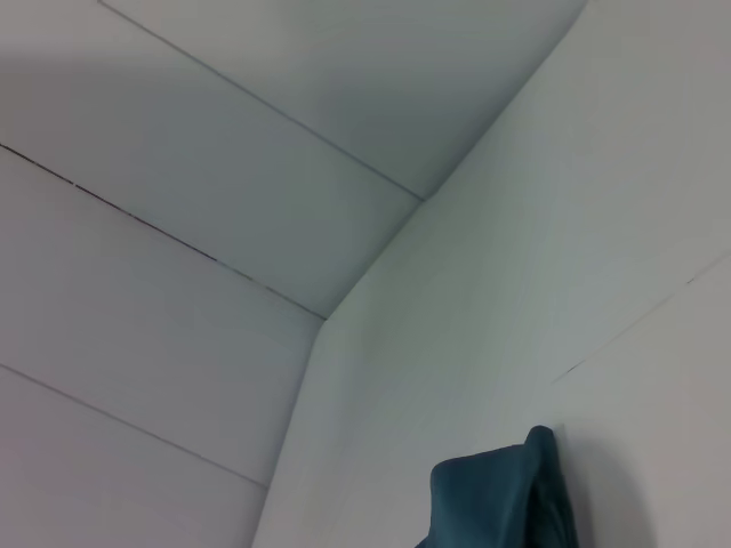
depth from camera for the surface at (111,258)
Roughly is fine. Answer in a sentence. The surface at (111,258) appears at a camera distance of 122 cm.
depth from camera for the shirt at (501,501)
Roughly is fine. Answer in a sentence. The shirt at (501,501) appears at a camera distance of 44 cm.
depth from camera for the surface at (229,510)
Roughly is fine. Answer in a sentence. The surface at (229,510) appears at a camera distance of 109 cm.
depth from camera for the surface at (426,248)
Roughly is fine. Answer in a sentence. The surface at (426,248) appears at a camera distance of 102 cm.
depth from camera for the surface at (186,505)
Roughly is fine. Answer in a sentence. The surface at (186,505) appears at a camera distance of 106 cm.
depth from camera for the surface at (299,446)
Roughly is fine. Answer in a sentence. The surface at (299,446) appears at a camera distance of 110 cm.
